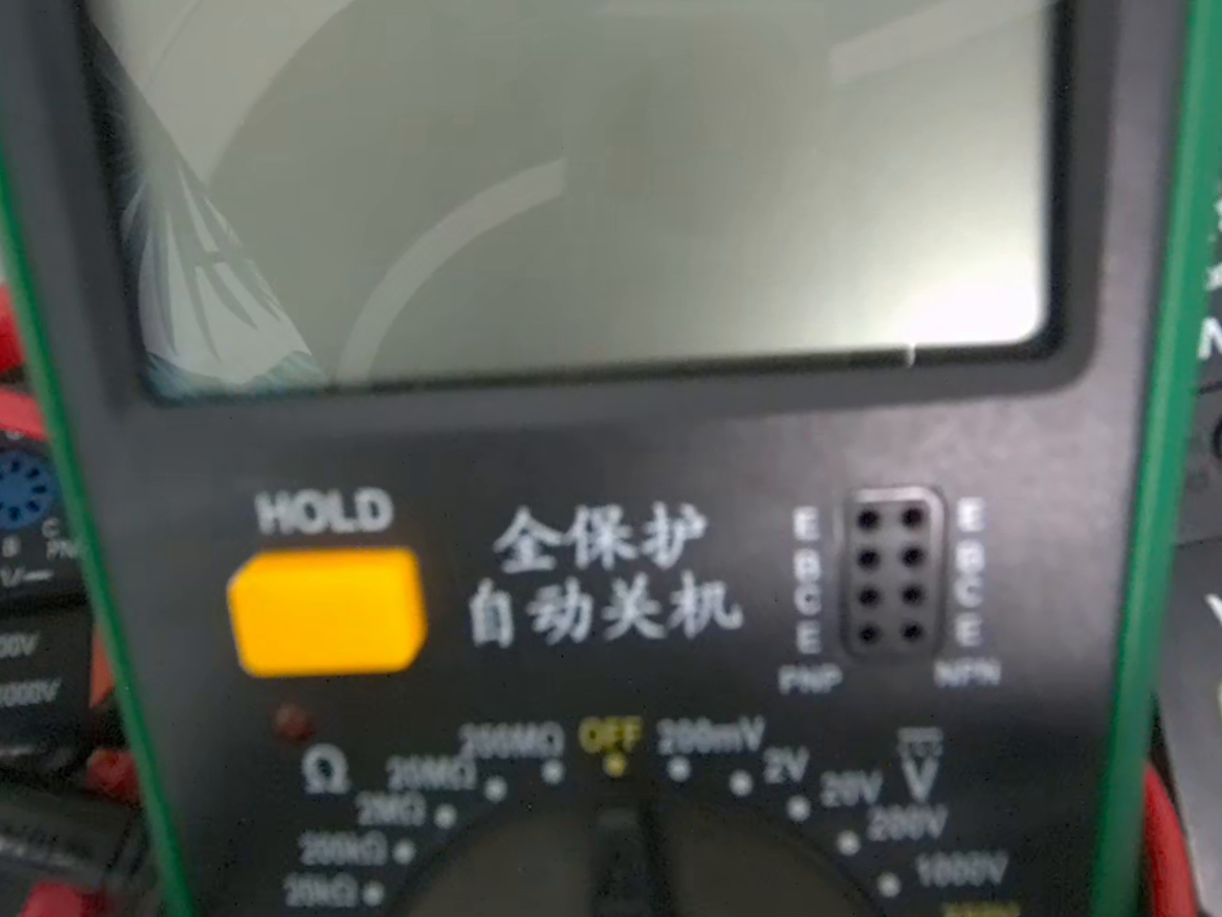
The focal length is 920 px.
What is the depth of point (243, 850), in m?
0.07
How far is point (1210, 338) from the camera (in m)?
0.10
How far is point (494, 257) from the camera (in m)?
0.06
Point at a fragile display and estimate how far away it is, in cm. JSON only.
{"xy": [558, 58], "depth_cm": 5.6}
